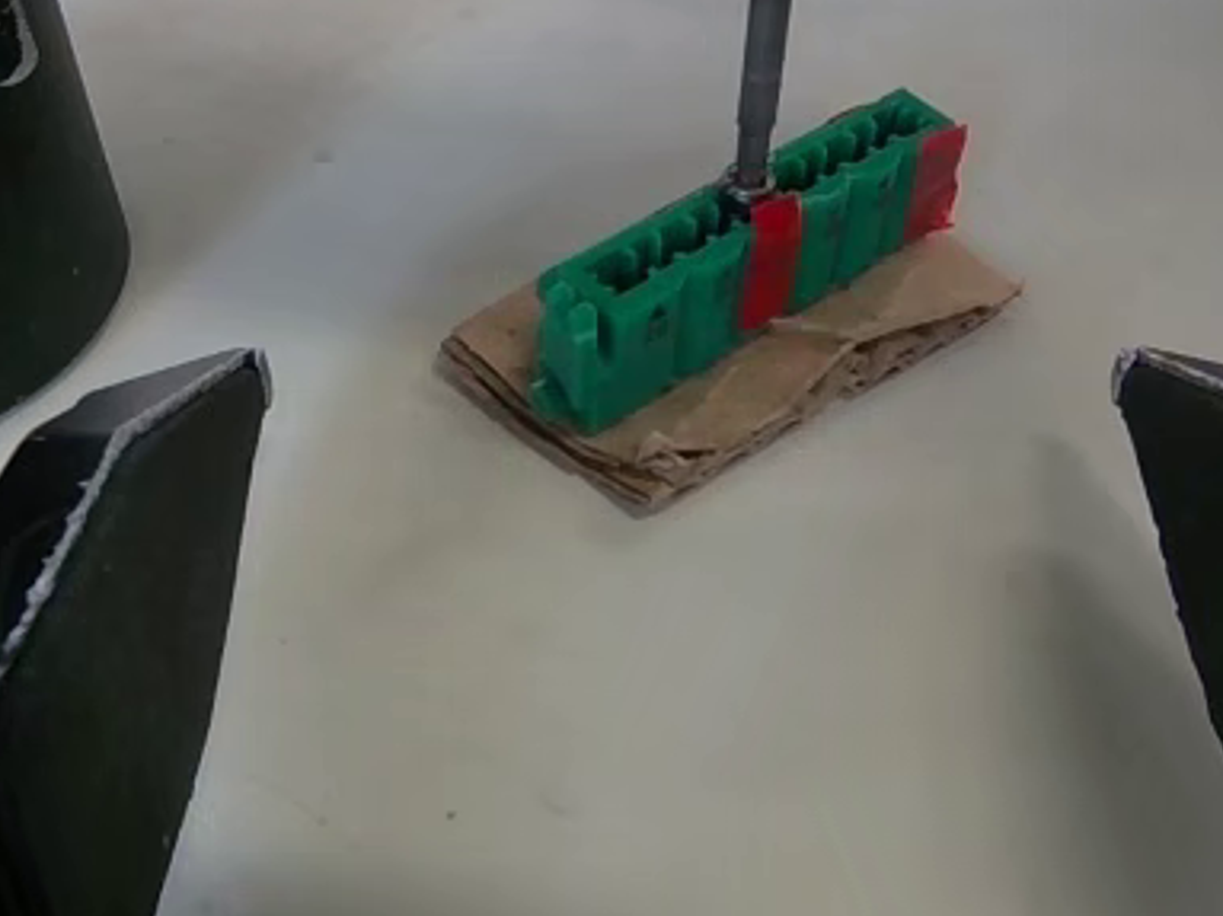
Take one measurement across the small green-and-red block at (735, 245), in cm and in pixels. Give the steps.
Actual size ≈ 1.3 cm
Endpoints: (703, 190), (776, 314)
Apparent size = sqrt((776 - 703)^2 + (314 - 190)^2) = 144 px
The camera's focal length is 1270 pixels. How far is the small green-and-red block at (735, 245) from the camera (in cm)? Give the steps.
Distance = focal length * actual size / apparent size = 1270 * 1.3 / 144 = 11.5 cm
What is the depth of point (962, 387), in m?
0.119
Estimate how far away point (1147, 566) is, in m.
0.105
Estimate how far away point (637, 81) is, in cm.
15.2
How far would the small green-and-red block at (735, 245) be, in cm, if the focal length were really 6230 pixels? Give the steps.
Distance = focal length * actual size / apparent size = 6230 * 1.3 / 144 = 56.2 cm
